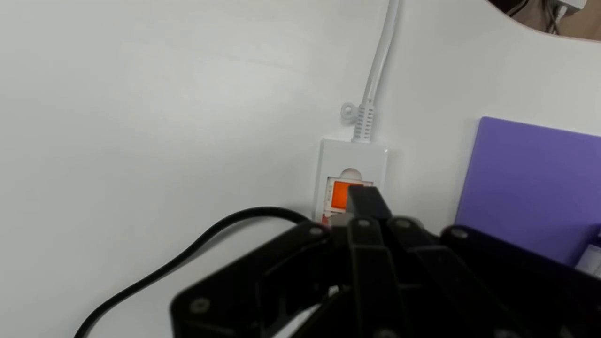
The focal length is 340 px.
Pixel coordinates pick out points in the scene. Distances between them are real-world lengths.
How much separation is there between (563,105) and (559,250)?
0.380 feet

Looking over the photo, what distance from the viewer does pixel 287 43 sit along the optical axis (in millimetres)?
278

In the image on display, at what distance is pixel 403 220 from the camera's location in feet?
0.42

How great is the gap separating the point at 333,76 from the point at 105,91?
190 millimetres

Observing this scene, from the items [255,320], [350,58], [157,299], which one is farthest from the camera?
[157,299]

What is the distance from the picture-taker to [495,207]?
280mm

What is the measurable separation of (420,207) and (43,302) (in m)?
0.34

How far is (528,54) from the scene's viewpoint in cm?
26.9

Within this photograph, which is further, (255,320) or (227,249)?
(227,249)

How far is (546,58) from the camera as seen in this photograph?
0.881ft

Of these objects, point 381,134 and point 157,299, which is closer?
point 381,134

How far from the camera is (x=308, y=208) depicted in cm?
28.7

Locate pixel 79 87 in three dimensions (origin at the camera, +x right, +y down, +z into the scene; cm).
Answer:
(-18.8, -7.1, 29.0)

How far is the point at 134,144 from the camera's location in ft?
0.96

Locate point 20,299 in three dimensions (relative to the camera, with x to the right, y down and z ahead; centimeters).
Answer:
(-25.3, 11.6, 31.0)

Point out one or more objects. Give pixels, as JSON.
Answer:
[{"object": "switch", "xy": [340, 195]}]

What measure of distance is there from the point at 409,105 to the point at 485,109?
60 millimetres

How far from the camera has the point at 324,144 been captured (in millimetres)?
247
